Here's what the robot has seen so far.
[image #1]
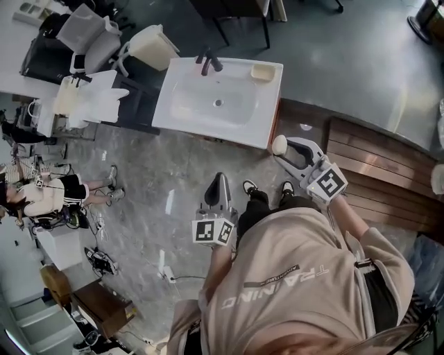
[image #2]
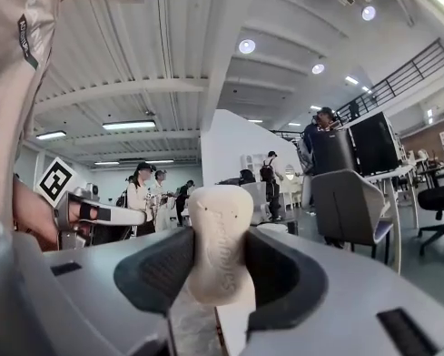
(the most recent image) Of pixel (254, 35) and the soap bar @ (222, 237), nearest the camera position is the soap bar @ (222, 237).
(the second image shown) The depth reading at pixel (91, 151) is 3.84 m.
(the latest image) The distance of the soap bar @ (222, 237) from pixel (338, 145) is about 1.43 m.
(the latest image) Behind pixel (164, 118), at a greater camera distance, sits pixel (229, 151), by 1.23 m.
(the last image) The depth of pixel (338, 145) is 1.01 m.
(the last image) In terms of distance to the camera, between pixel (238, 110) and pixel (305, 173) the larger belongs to pixel (238, 110).
